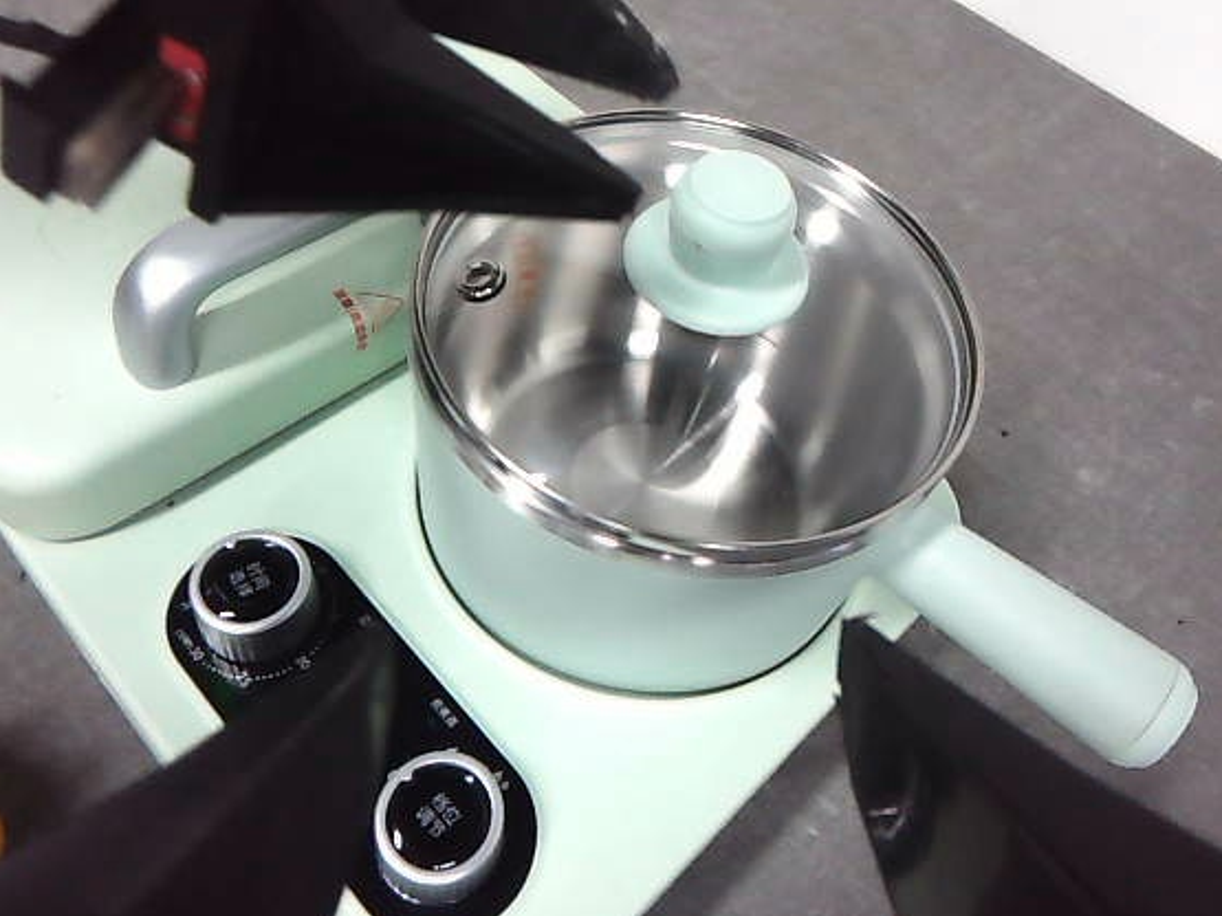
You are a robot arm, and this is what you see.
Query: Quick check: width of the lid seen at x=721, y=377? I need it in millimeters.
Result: About 152 millimeters
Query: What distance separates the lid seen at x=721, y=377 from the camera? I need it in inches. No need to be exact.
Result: About 12 inches
